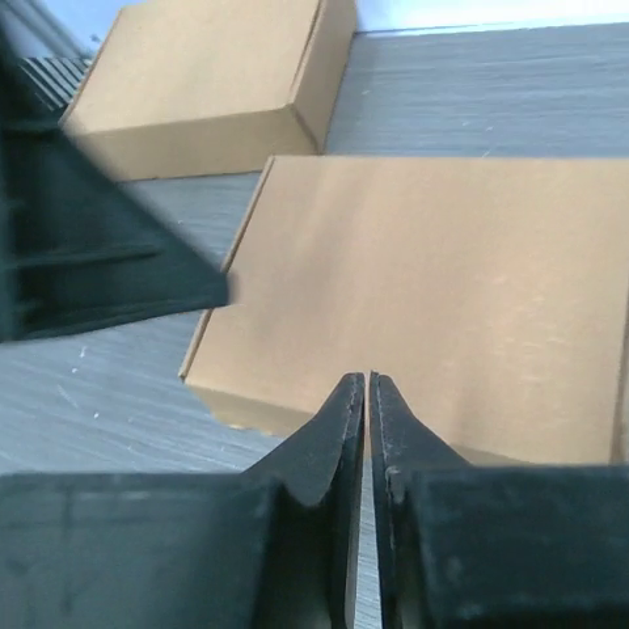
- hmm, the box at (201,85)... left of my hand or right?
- My answer: left.
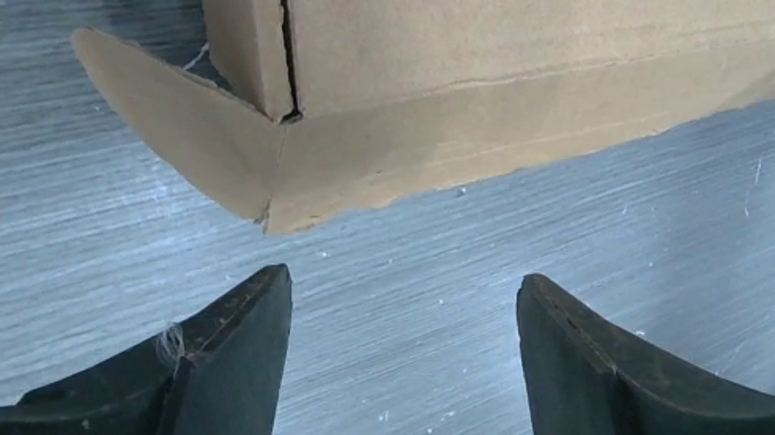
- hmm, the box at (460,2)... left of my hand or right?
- My answer: right.
